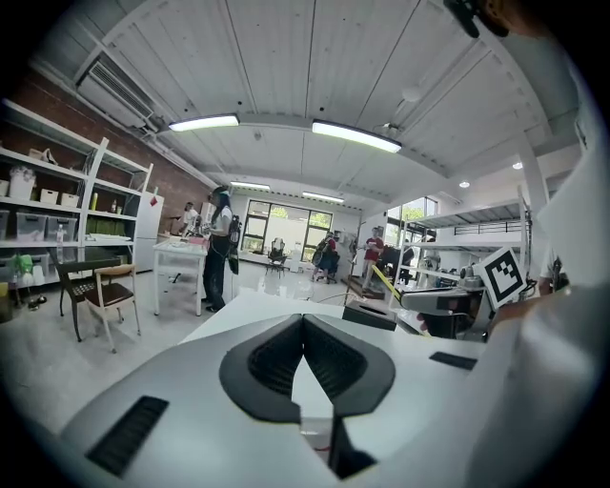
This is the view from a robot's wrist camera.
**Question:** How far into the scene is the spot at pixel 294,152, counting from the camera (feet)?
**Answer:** The camera is separated from the spot at pixel 294,152 by 8.9 feet.

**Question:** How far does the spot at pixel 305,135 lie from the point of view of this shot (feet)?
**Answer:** The spot at pixel 305,135 has a depth from the camera of 7.0 feet.

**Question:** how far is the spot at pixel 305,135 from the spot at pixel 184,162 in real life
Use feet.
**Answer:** A straight line from the spot at pixel 184,162 to the spot at pixel 305,135 would be 9.9 feet long.

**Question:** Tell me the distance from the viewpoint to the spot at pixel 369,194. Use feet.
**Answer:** The spot at pixel 369,194 lies at roughly 12.5 feet from the camera.

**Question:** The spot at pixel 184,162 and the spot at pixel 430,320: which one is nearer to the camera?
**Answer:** In the depth comparison of the spot at pixel 184,162 and the spot at pixel 430,320, the closer one is the spot at pixel 430,320.

